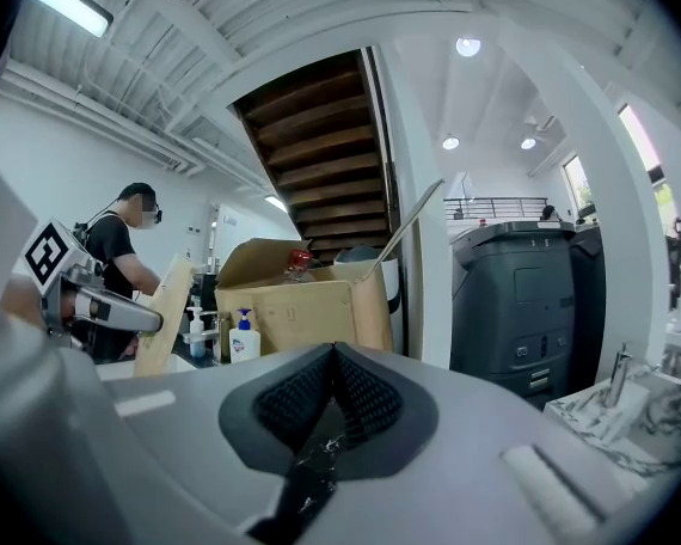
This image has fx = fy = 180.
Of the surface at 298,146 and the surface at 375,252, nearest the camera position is the surface at 375,252.
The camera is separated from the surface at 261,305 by 1.5ft.
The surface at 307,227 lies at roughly 8.1ft from the camera.
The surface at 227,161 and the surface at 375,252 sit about 7.1ft from each other.
